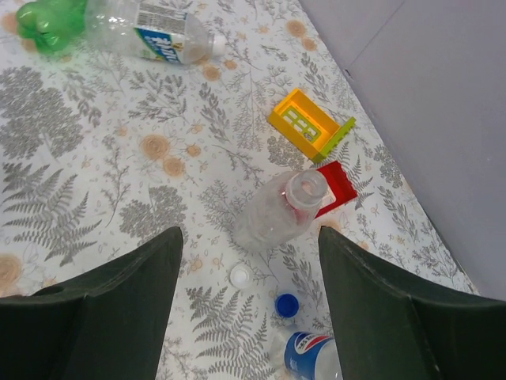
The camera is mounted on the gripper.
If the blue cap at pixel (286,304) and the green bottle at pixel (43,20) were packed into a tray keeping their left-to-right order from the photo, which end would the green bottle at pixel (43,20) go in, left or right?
Left

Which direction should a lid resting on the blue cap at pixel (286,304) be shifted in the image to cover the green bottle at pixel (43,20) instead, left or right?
Left

